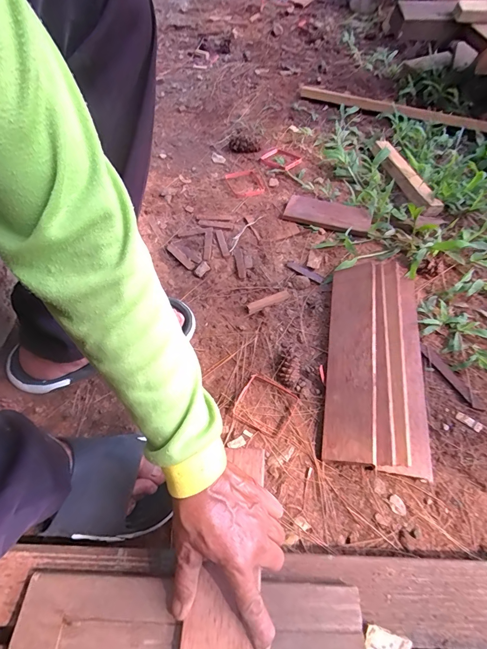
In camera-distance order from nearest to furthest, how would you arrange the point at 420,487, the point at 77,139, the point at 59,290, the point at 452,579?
the point at 77,139 < the point at 59,290 < the point at 452,579 < the point at 420,487

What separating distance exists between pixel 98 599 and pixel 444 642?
1.034ft

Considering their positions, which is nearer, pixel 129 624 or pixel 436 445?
pixel 129 624

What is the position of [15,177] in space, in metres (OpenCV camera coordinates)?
(-0.126, -0.081, 0.188)

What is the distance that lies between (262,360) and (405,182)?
490 mm

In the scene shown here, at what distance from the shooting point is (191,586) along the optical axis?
0.29 m

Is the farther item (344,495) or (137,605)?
(344,495)

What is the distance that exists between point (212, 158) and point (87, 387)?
55.6cm

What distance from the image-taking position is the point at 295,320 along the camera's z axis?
0.54 metres

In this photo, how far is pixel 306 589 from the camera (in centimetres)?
31.1

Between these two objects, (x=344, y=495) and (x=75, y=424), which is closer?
(x=344, y=495)

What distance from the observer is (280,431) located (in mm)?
449

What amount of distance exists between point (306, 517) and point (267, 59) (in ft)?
4.01

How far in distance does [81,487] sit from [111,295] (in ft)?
0.81

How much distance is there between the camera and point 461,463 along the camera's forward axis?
42.1 cm

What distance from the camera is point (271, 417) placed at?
0.46 m

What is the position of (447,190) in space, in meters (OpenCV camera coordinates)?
(0.399, -0.262, 0.665)

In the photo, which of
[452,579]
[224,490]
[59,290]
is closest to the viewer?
[59,290]

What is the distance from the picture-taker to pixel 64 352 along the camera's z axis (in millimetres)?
419

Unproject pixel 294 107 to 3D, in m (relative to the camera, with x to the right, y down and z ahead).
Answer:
(0.134, -0.568, 0.889)

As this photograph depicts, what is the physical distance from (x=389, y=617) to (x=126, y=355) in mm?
341

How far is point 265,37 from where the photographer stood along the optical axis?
111.6cm

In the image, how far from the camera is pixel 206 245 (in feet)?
2.05
